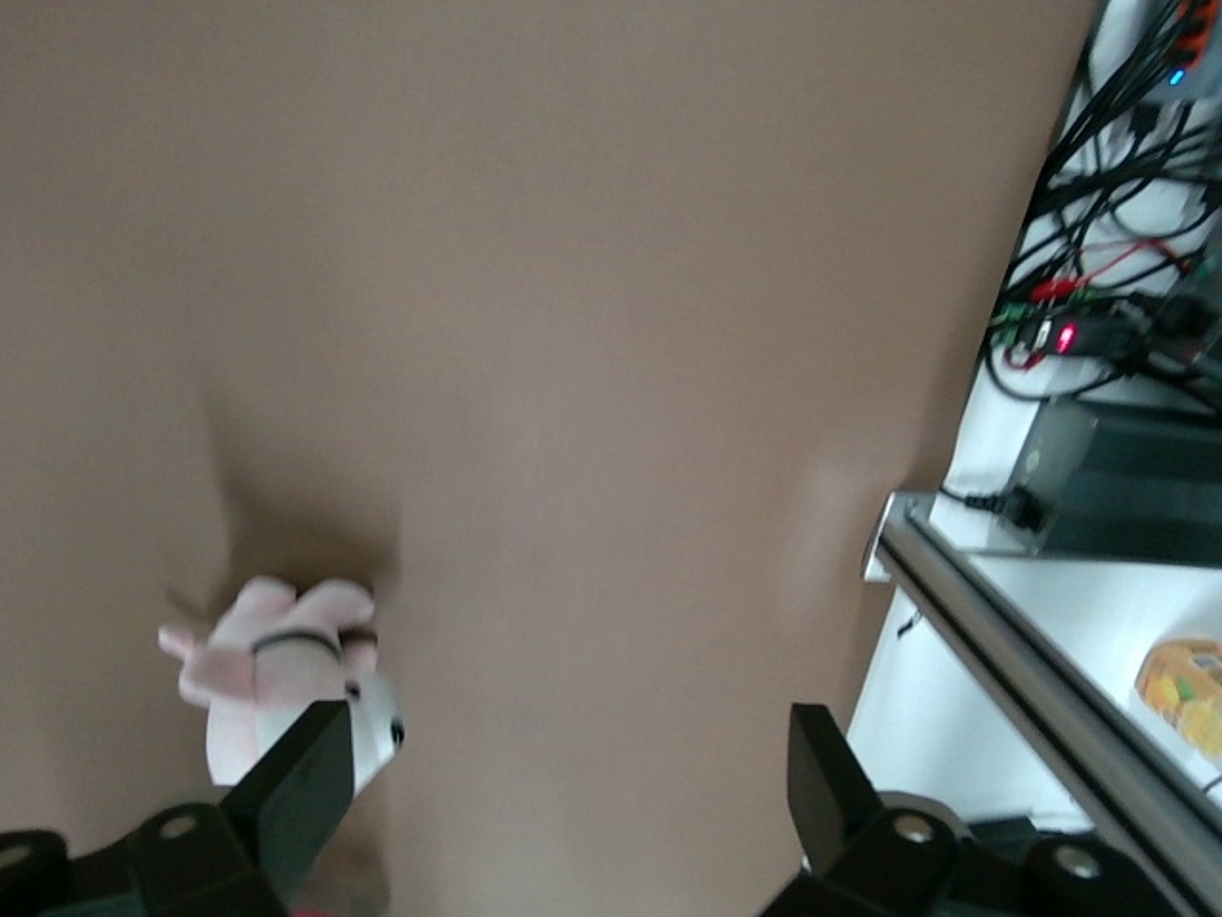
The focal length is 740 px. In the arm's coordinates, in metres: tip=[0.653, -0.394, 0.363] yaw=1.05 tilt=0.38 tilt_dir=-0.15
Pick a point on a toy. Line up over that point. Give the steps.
Toy: at (281, 650)
Where the gripper would land: (520, 330)
Gap right in the image ≈ -0.159 m
Gap up in the image ≈ -0.161 m
Image right, in the arm's axes = (cos(yaw), sin(yaw)) = (cos(1.05), sin(1.05)) = (0.498, 0.867)
Image up, in the arm's axes = (-sin(yaw), cos(yaw)) = (-0.867, 0.498)
Move = gap right × image right + gap up × image up = -0.159 × (0.498, 0.867) + (-0.161) × (-0.867, 0.498) = (0.060, -0.218) m
Goal = tip + move = (0.653, -0.394) + (0.060, -0.218) = (0.713, -0.612) m
Length of the move = √(0.060² + (-0.218)²) = 0.226 m
Already lined up (within 0.02 m)? 0.226 ≥ 0.02, so no
